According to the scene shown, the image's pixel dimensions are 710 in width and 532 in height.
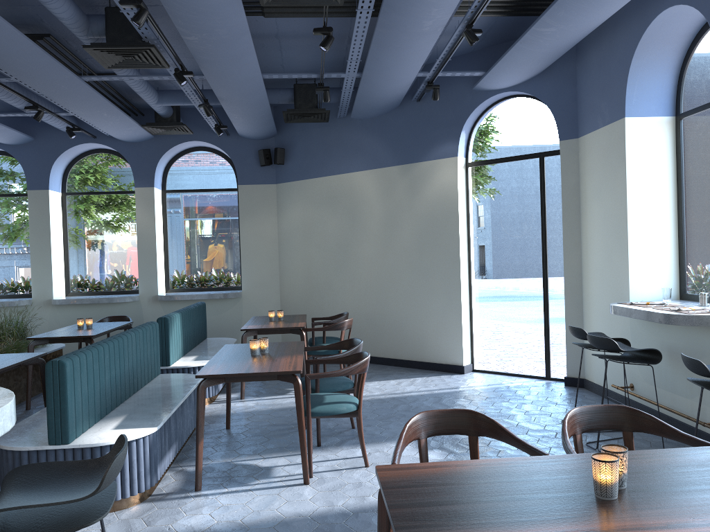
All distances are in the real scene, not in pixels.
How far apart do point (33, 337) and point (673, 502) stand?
6366 mm

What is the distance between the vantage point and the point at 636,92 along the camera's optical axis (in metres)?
5.56

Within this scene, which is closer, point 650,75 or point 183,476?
point 183,476

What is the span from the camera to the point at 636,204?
5.61 metres

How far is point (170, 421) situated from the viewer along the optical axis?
4.41m

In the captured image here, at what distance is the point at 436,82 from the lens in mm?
7706

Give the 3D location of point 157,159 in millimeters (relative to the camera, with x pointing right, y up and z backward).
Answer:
(-3083, 1657, -9575)

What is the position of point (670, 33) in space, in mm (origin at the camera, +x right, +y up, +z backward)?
(2692, 1987, -5252)

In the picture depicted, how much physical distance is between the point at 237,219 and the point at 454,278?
4173mm

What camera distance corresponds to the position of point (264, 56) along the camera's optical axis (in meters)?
7.28

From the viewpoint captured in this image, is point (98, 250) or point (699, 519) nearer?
point (699, 519)

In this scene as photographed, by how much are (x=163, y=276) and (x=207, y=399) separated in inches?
162

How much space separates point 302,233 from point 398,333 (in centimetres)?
226

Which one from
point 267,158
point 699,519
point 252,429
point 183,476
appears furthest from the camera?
point 267,158

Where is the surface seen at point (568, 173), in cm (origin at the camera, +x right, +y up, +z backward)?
(231, 100, -664)

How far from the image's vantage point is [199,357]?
6.69 metres

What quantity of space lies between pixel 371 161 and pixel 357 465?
16.2 feet

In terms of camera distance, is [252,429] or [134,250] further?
[134,250]

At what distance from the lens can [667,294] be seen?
532 cm

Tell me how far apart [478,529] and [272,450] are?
11.1ft

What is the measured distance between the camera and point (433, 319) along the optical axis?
7.85 m

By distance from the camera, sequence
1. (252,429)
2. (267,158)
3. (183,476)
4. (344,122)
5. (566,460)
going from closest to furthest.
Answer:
(566,460), (183,476), (252,429), (344,122), (267,158)

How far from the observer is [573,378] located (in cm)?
667
